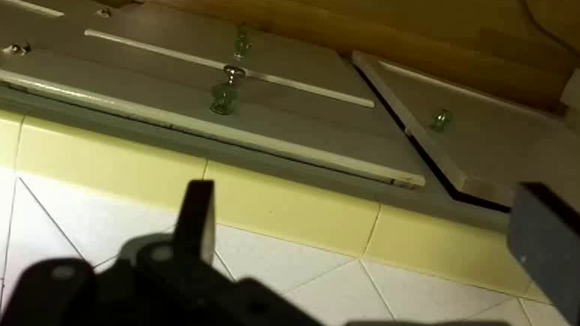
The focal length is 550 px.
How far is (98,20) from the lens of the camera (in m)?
0.914

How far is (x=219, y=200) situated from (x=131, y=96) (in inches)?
6.68

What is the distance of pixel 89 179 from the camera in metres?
0.455

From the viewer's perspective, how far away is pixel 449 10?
4.296 feet

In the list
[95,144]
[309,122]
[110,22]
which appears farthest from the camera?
[110,22]

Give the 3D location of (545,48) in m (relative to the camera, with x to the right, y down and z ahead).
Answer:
(0.613, -0.277, 1.358)

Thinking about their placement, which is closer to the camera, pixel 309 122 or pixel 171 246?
pixel 171 246

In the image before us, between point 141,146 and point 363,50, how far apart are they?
96.3 centimetres

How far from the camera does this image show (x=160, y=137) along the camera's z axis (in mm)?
490

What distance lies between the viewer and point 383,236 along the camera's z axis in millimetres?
489

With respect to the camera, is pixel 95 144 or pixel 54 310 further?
pixel 95 144

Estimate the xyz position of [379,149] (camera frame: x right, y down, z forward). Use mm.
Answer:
(101, -15, 636)

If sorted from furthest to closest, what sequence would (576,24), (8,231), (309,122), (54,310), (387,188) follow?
(576,24) > (309,122) > (387,188) > (8,231) > (54,310)

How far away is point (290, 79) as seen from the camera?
847mm

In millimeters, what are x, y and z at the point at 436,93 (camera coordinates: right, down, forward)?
(285, -137, 1098)

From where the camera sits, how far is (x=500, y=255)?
0.504 metres

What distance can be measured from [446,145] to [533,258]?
1.843ft

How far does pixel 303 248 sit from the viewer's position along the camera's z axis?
19.38 inches

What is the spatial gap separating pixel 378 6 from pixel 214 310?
128.3 centimetres

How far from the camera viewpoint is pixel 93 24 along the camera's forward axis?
876 millimetres

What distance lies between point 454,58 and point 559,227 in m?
1.286

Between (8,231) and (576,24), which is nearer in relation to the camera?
(8,231)

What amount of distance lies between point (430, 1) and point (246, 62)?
2.017 ft
